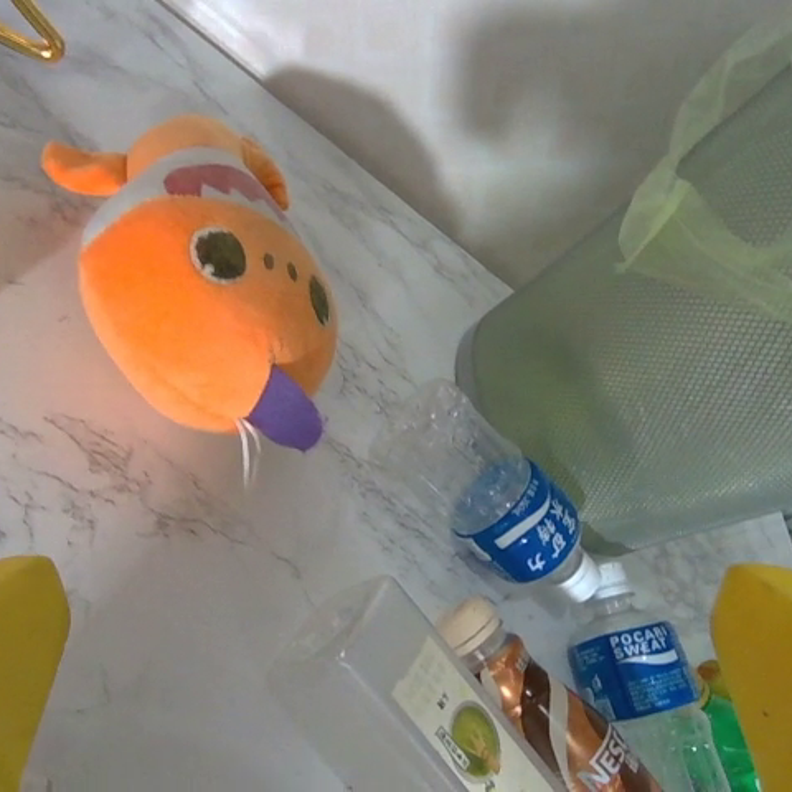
<question>After a horizontal mirror of the image, is the orange plush toy found to the right or left of the brown bottle near (579, 746)?</question>
<answer>right</answer>
<question>Suppose I rotate this shot 90° clockwise to make it portrait. Will the orange plush toy sit higher or lower in the frame than the brown bottle near (579, 746)?</question>
<answer>higher</answer>
<question>By the rule that equal-sized things look smaller with distance, which of two equal-sized objects at these positions would seem largest, the Pocari Sweat bottle near (471, 479) or the orange plush toy?</question>
<answer>the orange plush toy</answer>
